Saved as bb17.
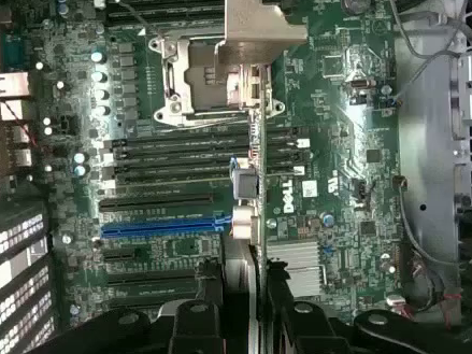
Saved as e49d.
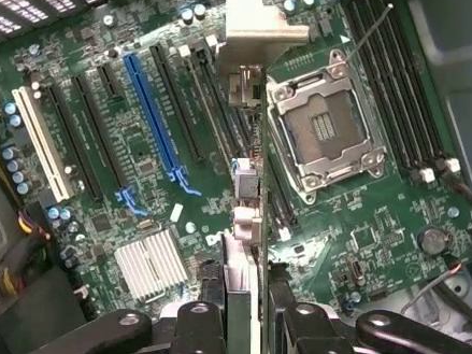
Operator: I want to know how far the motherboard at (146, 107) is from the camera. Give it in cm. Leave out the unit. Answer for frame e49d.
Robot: 29.7
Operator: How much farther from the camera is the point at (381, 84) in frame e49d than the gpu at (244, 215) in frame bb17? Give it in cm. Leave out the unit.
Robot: 16.2
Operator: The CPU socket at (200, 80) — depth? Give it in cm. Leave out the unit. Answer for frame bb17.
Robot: 32.4
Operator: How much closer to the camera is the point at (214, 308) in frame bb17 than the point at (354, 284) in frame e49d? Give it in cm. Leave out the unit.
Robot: 22.5
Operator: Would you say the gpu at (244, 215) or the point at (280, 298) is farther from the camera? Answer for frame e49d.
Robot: gpu at (244, 215)
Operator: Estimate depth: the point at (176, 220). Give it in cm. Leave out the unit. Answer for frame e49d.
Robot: 31.9
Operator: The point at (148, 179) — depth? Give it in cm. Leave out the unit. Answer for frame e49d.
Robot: 31.3
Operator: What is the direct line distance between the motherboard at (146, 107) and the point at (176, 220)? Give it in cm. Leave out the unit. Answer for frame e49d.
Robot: 8.8
